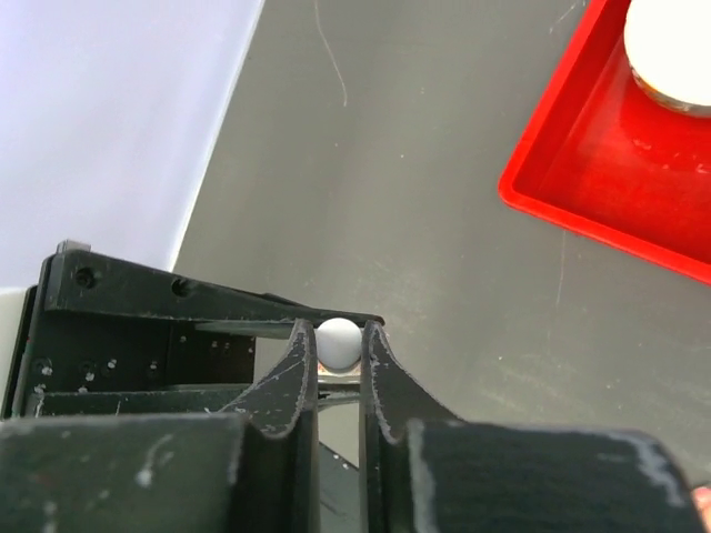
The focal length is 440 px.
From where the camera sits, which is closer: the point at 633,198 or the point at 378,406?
the point at 378,406

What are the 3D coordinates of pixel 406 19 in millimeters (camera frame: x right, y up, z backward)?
(68, 335, -578)

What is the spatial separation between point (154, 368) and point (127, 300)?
0.037 metres

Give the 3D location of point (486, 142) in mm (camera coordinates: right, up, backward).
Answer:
(150, 147, -499)

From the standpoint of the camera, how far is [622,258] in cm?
41.5

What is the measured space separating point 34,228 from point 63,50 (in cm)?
24.8

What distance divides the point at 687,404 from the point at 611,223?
17.4cm

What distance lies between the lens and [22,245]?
0.613 m

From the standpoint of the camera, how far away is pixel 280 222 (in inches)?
25.11

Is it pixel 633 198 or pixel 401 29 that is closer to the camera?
pixel 633 198

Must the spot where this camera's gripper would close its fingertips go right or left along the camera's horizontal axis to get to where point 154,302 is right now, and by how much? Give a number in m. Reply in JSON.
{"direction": "left", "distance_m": 0.071}

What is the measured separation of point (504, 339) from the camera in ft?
1.509

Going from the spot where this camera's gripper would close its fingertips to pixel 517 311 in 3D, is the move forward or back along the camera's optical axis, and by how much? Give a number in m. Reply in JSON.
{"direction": "forward", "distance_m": 0.308}

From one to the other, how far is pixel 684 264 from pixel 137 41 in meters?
0.740

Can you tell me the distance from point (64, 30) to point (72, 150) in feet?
0.512

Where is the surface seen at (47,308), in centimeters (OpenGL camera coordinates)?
(-10.6, -1.3, -14.9)

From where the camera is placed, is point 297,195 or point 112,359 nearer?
point 112,359

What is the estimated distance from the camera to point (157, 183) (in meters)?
0.743

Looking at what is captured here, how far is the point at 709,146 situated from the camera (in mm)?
391

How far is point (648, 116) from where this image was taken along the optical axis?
0.418 metres

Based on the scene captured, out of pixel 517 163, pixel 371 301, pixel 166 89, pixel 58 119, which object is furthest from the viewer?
pixel 166 89

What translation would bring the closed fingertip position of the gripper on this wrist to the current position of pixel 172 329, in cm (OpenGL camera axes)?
(-7.6, -0.6, -4.0)

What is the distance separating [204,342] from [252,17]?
0.712 m

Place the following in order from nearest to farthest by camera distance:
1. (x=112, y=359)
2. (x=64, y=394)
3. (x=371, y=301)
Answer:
(x=64, y=394) < (x=112, y=359) < (x=371, y=301)

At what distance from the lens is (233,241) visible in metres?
0.681

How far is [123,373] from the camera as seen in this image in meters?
0.169

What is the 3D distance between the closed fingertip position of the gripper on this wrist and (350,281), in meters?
0.415
